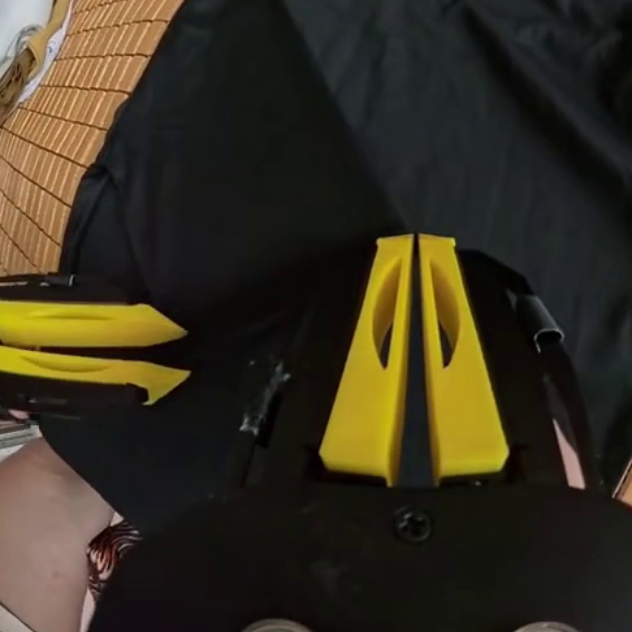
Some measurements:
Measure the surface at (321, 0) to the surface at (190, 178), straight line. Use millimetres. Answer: About 181 mm.
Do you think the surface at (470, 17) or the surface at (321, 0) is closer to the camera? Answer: The surface at (470, 17).
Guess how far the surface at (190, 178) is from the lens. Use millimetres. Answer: About 273 mm.
